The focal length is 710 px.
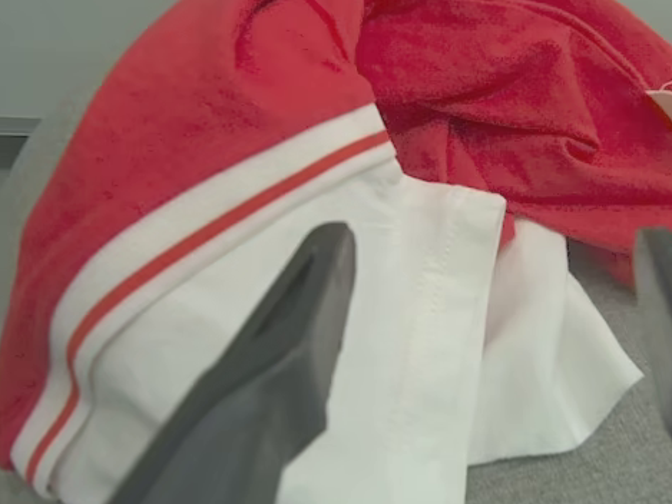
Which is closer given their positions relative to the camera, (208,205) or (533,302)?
(208,205)

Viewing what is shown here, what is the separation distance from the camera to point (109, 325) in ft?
0.57

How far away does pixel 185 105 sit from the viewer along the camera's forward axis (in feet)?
0.57

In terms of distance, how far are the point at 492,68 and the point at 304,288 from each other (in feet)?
0.49

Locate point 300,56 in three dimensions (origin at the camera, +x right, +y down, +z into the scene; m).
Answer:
(-0.009, -0.052, 0.189)

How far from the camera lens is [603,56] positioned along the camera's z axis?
22.7cm

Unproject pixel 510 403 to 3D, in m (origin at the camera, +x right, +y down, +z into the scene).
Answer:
(0.051, 0.044, 0.204)

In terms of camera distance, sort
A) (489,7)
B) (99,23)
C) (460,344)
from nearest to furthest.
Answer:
1. (460,344)
2. (489,7)
3. (99,23)

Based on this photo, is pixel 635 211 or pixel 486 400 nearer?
pixel 486 400

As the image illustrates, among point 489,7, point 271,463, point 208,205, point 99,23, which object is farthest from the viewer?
point 99,23

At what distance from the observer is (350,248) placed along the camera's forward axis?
0.11 m

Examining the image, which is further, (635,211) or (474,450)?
(635,211)

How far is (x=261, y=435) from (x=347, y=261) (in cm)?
3.6

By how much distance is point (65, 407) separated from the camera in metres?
0.20

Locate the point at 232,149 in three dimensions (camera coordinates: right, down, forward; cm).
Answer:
(-2.4, -2.4, 17.3)

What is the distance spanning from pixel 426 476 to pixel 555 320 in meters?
0.06

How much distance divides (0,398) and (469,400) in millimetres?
124

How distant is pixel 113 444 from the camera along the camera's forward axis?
18.7 centimetres

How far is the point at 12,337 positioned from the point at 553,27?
0.18 meters

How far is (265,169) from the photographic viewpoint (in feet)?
0.57

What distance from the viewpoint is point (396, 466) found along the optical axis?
0.18m

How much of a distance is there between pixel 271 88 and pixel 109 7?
0.46m

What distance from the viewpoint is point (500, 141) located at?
22.9 centimetres
